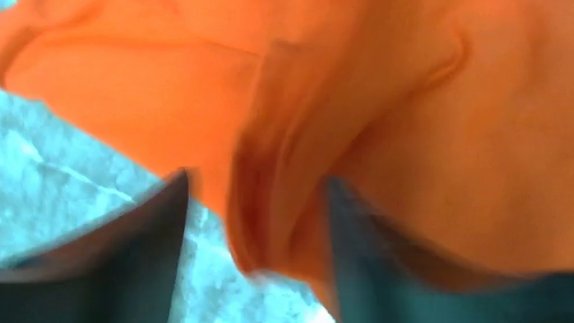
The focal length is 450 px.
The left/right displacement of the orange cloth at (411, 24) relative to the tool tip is 0.058 meters to the right.
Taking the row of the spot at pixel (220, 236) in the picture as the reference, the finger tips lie above it.
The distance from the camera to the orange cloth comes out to 0.174 meters.
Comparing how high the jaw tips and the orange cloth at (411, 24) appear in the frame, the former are lower.
